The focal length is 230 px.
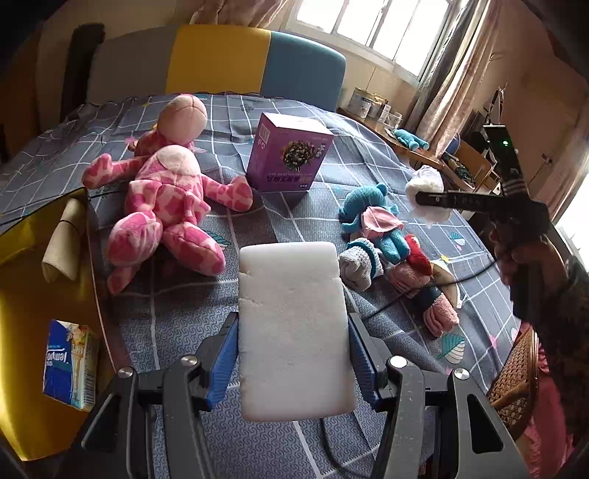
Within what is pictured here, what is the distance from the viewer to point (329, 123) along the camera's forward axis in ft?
1.887

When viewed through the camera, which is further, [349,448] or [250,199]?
[250,199]

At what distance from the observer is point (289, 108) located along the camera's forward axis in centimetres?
62.4

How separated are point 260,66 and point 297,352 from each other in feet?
3.164

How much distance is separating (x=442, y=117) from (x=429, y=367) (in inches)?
66.75

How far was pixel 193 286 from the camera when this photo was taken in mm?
210

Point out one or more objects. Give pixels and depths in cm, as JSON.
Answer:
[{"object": "purple box", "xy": [289, 153], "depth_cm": 30.4}, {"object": "white foam block", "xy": [295, 332], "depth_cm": 10.6}, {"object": "pink plush toy", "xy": [162, 206], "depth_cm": 18.4}]

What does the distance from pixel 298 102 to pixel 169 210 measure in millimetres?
715

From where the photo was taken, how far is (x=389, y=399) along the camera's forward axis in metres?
0.062

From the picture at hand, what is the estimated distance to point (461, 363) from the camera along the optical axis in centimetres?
23.2

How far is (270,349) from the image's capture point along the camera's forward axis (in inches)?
3.99

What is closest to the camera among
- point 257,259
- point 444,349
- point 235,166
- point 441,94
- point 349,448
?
point 257,259

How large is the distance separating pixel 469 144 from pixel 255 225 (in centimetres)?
232.3

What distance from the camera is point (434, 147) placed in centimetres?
127.3

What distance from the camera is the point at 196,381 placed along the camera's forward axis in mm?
68

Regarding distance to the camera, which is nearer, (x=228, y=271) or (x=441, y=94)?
(x=228, y=271)

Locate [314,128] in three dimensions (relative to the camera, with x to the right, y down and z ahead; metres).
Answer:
(0.033, -0.192, 0.296)

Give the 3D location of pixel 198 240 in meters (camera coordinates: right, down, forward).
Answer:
(-0.083, -0.014, 0.189)
